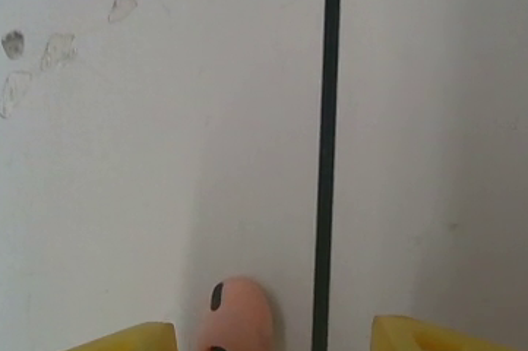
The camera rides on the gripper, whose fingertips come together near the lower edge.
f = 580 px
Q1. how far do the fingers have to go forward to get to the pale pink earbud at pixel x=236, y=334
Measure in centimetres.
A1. 2.1 cm more.

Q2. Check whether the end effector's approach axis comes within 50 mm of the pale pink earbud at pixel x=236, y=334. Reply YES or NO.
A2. YES

